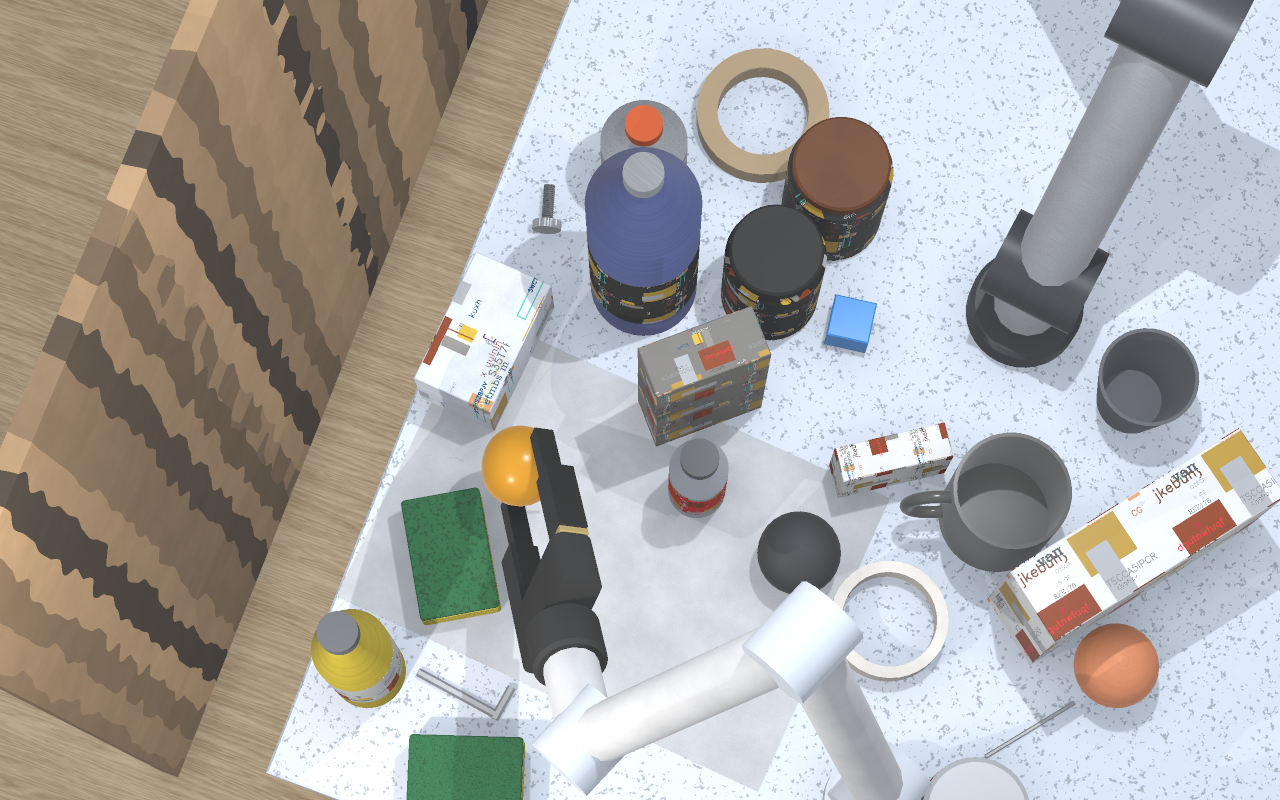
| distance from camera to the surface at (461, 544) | 2.2 m |
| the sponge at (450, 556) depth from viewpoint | 2.2 m |
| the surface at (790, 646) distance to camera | 1.8 m |
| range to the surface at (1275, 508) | 2.2 m |
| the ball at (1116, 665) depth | 2.1 m |
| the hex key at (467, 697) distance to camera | 2.2 m |
